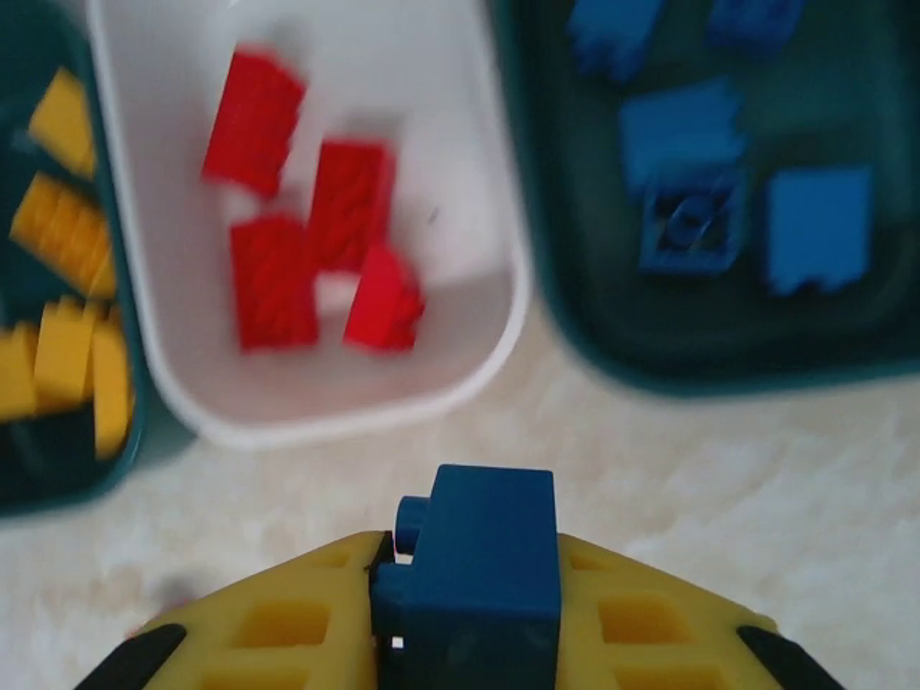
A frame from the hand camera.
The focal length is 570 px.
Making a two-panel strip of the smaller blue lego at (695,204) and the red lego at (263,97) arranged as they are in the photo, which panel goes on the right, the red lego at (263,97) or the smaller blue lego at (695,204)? the smaller blue lego
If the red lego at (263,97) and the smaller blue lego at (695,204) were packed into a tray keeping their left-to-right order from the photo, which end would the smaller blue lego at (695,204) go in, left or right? right
